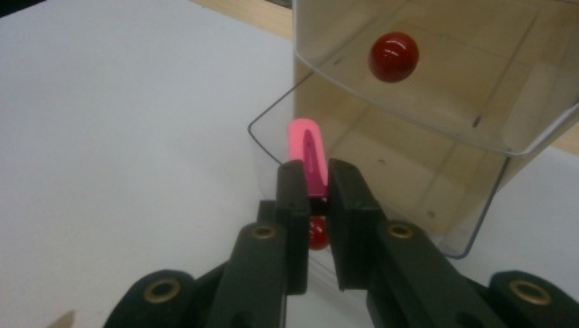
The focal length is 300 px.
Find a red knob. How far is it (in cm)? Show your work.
Pixel: (395, 56)
Edge pixels: (376, 40), (410, 74)
Span in the image = sqrt((410 - 376)^2 + (74 - 40)^2) = 48 px
Real span ≈ 1.7 cm
Depth = focal length * real span / span in the image = 300 * 1.7 / 48 = 10.6 cm
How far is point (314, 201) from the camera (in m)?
0.098
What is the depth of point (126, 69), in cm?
32.6
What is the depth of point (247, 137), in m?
0.269
